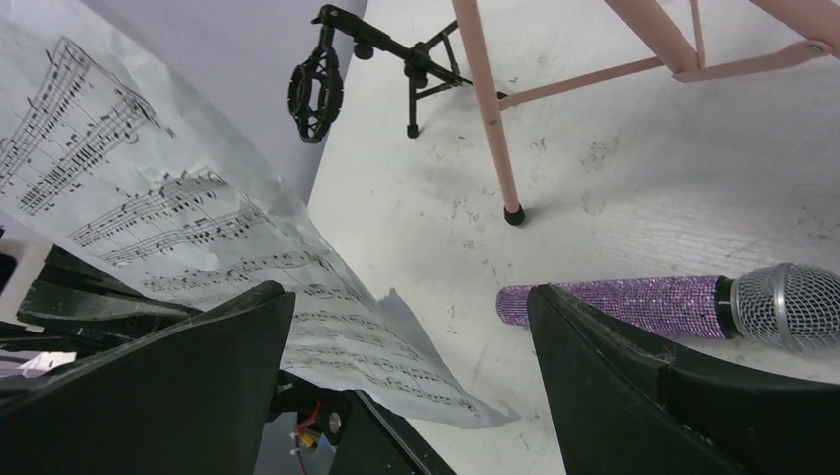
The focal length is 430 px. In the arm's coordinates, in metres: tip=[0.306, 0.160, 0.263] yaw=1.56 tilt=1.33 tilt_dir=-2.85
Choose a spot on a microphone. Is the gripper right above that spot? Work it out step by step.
Microphone: at (774, 307)
Spot straight below the gripper: (689, 334)
Offset right in the picture ≈ 0.061 m
Offset up in the picture ≈ 0.008 m
Picture right, in the arm's axes = (cos(yaw), sin(yaw)) = (cos(1.56), sin(1.56)) = (0.011, 1.000)
Picture up, in the arm's axes = (-sin(yaw), cos(yaw)) = (-1.000, 0.011)
Move = offset right × picture right + offset up × picture up = 0.061 × (0.011, 1.000) + 0.008 × (-1.000, 0.011) = (-0.007, 0.061) m
New position = tip + move = (0.306, 0.160) + (-0.007, 0.061) = (0.299, 0.221) m
Distance to move = √((-0.007)² + 0.061²) = 0.061 m
Lined up (within 0.02 m)? 0.061 ≥ 0.02, so no
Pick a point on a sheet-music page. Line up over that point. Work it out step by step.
Sheet-music page: at (135, 178)
Spot straight below the gripper: (689, 334)
Offset right in the picture ≈ -0.039 m
Offset up in the picture ≈ 0.032 m
Picture right, in the arm's axes = (cos(yaw), sin(yaw)) = (cos(1.56), sin(1.56)) = (0.011, 1.000)
Picture up, in the arm's axes = (-sin(yaw), cos(yaw)) = (-1.000, 0.011)
Move = offset right × picture right + offset up × picture up = -0.039 × (0.011, 1.000) + 0.032 × (-1.000, 0.011) = (-0.032, -0.039) m
New position = tip + move = (0.306, 0.160) + (-0.032, -0.039) = (0.274, 0.121) m
Distance to move = √((-0.032)² + (-0.039)²) = 0.050 m
Lined up before the move (within 0.02 m)? 0.050 ≥ 0.02, so no
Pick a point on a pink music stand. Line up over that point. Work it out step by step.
Pink music stand: at (820, 44)
Spot straight below the gripper: (689, 334)
Offset right in the picture ≈ 0.113 m
Offset up in the picture ≈ 0.101 m
Picture right, in the arm's axes = (cos(yaw), sin(yaw)) = (cos(1.56), sin(1.56)) = (0.011, 1.000)
Picture up, in the arm's axes = (-sin(yaw), cos(yaw)) = (-1.000, 0.011)
Move = offset right × picture right + offset up × picture up = 0.113 × (0.011, 1.000) + 0.101 × (-1.000, 0.011) = (-0.100, 0.114) m
New position = tip + move = (0.306, 0.160) + (-0.100, 0.114) = (0.206, 0.274) m
Distance to move = √((-0.100)² + 0.114²) = 0.152 m
Lined up before the move (within 0.02 m)? 0.152 ≥ 0.02, so no
